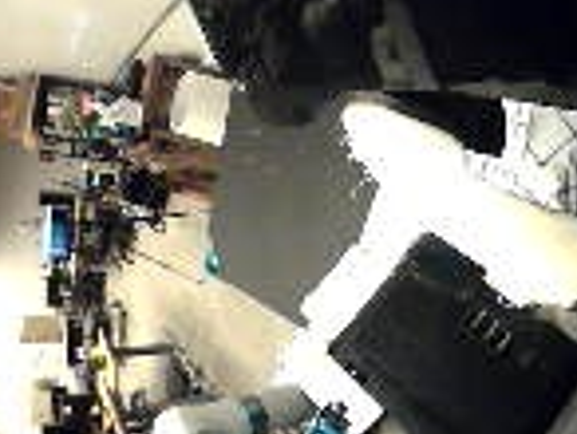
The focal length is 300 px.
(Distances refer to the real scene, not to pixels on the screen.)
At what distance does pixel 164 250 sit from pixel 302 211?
280.5 centimetres

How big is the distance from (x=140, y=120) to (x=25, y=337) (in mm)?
5090

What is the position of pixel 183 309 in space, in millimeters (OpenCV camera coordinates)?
(-941, 853, 2561)

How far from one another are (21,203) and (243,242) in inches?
212.92

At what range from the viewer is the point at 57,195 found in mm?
3938

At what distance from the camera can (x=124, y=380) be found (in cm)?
366.7

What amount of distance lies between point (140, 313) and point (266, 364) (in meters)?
2.44

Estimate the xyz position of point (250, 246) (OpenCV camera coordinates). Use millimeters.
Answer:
(-86, 69, 697)

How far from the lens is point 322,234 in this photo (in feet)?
1.81

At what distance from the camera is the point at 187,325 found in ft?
8.12

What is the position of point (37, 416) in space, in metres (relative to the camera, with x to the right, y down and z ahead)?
(-4.358, 3.611, 3.461)

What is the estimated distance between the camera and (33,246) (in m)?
4.01

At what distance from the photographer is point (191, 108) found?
1203 millimetres

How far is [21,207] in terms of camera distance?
3876 mm

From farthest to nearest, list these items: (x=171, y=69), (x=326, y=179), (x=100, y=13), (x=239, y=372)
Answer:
(x=239, y=372) → (x=171, y=69) → (x=100, y=13) → (x=326, y=179)

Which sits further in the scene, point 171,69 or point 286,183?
point 171,69

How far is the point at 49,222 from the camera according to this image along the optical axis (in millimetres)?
3633

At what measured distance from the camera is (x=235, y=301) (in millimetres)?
2019

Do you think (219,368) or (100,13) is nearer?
(100,13)

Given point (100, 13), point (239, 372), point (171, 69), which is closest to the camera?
point (100, 13)

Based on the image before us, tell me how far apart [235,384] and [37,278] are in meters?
4.55

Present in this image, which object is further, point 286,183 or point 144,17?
point 144,17

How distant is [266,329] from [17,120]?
87.09 inches
